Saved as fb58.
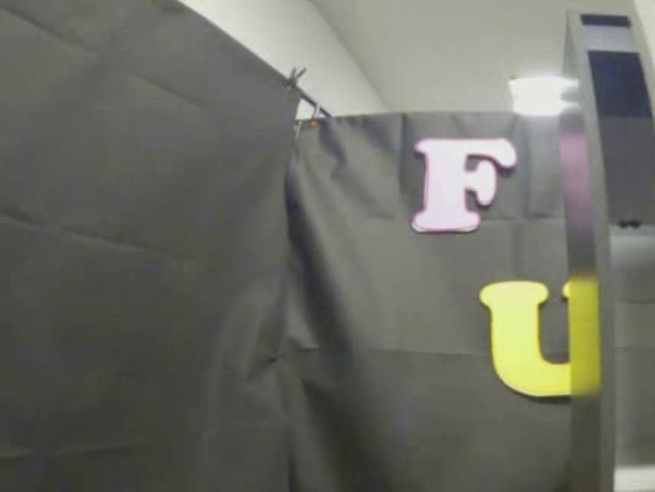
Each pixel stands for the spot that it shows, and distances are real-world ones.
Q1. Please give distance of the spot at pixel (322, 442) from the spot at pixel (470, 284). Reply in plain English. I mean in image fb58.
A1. From the spot at pixel (322, 442) to the spot at pixel (470, 284) it is 0.609 meters.

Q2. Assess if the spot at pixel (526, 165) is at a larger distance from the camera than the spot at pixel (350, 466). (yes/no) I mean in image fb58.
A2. yes

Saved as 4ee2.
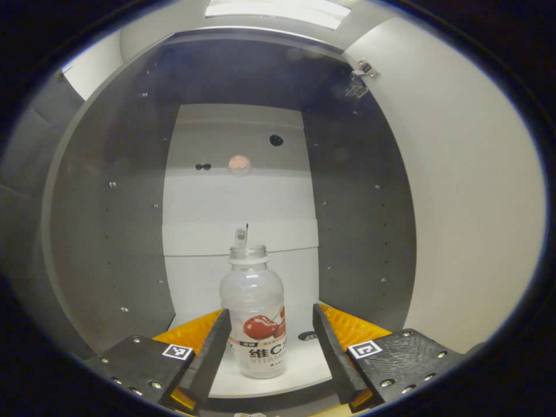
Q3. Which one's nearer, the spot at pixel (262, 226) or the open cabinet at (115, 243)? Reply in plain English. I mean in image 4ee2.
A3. In the depth comparison of the spot at pixel (262, 226) and the open cabinet at (115, 243), the closer one is the open cabinet at (115, 243).

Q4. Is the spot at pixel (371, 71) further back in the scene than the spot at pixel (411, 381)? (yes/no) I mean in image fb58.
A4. yes

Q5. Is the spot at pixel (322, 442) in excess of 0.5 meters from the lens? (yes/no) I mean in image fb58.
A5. yes

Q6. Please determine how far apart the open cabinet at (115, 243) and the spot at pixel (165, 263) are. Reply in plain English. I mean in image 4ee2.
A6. The direct distance between the open cabinet at (115, 243) and the spot at pixel (165, 263) works out to 0.209 meters.

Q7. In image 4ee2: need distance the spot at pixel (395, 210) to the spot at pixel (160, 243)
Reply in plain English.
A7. The Euclidean distance from the spot at pixel (395, 210) to the spot at pixel (160, 243) measures 0.426 meters.

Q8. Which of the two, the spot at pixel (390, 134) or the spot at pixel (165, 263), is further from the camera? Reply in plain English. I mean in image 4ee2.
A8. Measured from the camera, the farther of the spot at pixel (390, 134) and the spot at pixel (165, 263) is the spot at pixel (165, 263).

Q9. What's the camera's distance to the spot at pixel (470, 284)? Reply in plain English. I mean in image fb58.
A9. Along the camera's viewing axis, the spot at pixel (470, 284) is 1.272 meters out.

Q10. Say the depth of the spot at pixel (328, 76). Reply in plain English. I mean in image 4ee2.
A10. From the lens, the spot at pixel (328, 76) is about 0.312 meters away.

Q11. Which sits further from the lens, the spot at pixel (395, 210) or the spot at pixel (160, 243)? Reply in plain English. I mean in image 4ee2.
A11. As for the spot at pixel (160, 243) and the spot at pixel (395, 210), the farther away is the spot at pixel (160, 243).

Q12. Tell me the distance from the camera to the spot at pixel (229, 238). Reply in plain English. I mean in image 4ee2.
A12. The spot at pixel (229, 238) is at a depth of 0.392 meters.

